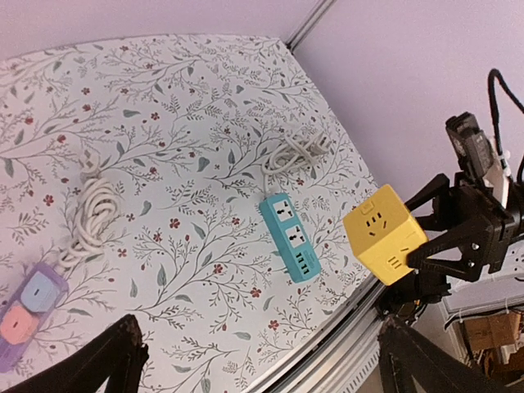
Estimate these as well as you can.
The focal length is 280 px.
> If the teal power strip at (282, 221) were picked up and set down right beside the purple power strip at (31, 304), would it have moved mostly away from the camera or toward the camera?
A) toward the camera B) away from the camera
A
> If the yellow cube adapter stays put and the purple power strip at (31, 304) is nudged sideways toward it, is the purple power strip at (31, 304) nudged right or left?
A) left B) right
B
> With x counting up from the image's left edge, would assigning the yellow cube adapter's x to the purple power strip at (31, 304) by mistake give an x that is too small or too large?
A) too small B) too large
B
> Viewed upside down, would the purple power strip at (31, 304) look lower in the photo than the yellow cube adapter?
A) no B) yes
A
